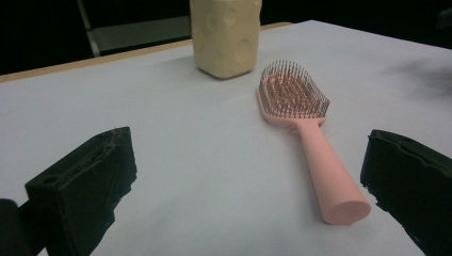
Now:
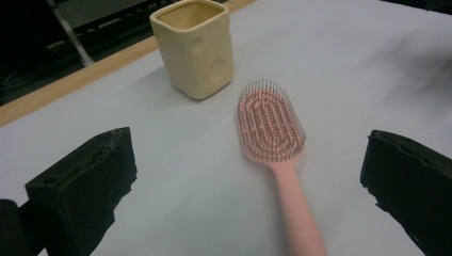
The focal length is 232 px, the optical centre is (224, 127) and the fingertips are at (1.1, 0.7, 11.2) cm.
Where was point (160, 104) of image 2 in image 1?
[181, 80]
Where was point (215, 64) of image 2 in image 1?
[242, 43]
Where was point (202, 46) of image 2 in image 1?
[235, 18]
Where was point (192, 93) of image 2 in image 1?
[216, 70]
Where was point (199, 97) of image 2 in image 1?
[222, 76]
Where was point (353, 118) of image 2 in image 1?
[374, 107]
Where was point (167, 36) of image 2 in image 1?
[204, 8]
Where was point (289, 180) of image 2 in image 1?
[313, 132]
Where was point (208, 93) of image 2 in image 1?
[231, 72]
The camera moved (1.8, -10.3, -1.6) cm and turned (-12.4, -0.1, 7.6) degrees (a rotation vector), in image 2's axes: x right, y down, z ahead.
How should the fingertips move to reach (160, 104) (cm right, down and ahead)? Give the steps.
In image 1: (181, 80)
Lens distortion: small
Without the rotation = (181, 80) rotated by (12.4, 0.1, -7.6) degrees = (169, 31)
Parallax in y = 31 - 104 = -73 px
Pixels from centre = 31 - 127 = -96 px
Depth = (focal length * move down - pixels from centre * move ahead) / parallax = (232 * (-10.3) - (-96) * (-1.6)) / (-73) = (-2389.6 - 153.6) / (-73) = -2543.2 / (-73) = 34.8 cm
Right of the camera ≈ -9.7 cm
Down from the camera ≈ -3.6 cm
From the fingertips = (right, down, depth) - fingertips = (-9.7, -3.6, 34.8) - (1.1, 0.7, 11.2) = (-10.8, -4.3, 23.6) cm
Would closing now pinch that exact spot? no
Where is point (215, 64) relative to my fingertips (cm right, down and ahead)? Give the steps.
In image 1: (242, 43)
Lens distortion: small
Without the rotation = (242, 43) rotated by (12.4, 0.1, -7.6) degrees = (228, -22)
Parallax in y = -22 - 64 = -86 px
Pixels from centre = -22 - 127 = -149 px
Depth = (focal length * move down - pixels from centre * move ahead) / parallax = (232 * (-10.3) - (-149) * (-1.6)) / (-86) = (-2389.6 - 238.4) / (-86) = -2628 / (-86) = 30.6 cm
Right of the camera = (x - centre x) * depth / focal length = (215 - 224) * 30.6 / 232 = -1.2 cm
Down from the camera = (y - centre y) * depth / focal length = (64 - 127) * 30.6 / 232 = -8.3 cm
From the fingertips = (right, down, depth) - fingertips = (-1.2, -8.3, 30.6) - (1.1, 0.7, 11.2) = (-2.3, -9.0, 19.4) cm
Would closing now pinch that exact spot? no
